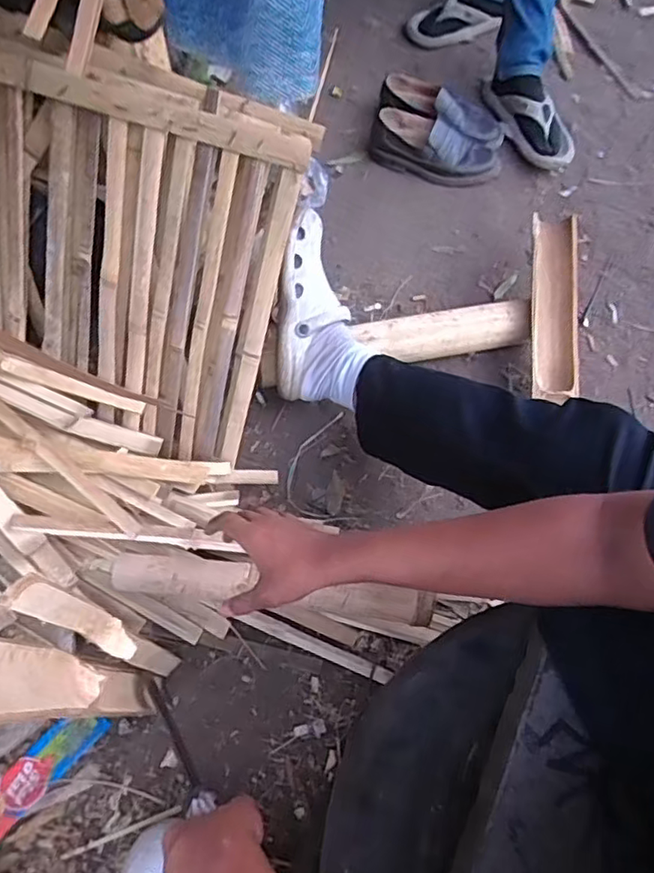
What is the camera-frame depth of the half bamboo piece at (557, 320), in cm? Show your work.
Opposite edges: (555, 221), (555, 402)
True span across the view ≈ 31.5 cm
Apparent span = 402 − 221 = 181 px
Focal length ≈ 600 px
Depth = focal length × true span ÷ apparent span = 600 × 31.5 ÷ 181 = 104.4 cm
